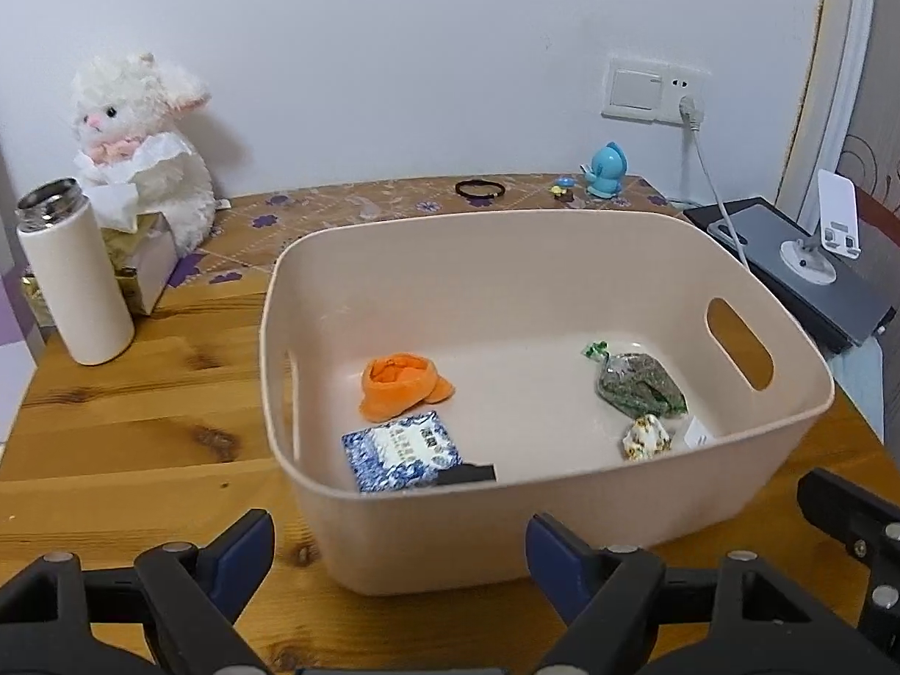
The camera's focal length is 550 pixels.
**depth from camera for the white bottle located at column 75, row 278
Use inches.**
Maybe 14.3 inches.

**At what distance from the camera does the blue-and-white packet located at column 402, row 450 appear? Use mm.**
About 326 millimeters from the camera.

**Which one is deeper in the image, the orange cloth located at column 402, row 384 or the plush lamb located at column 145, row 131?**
The more distant is the plush lamb.

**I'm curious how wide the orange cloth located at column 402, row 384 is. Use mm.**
Something like 54 millimeters.

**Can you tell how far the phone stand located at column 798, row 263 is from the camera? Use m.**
0.611 meters, roughly.

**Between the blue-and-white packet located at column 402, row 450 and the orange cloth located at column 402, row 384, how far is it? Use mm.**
My estimate is 50 millimeters.

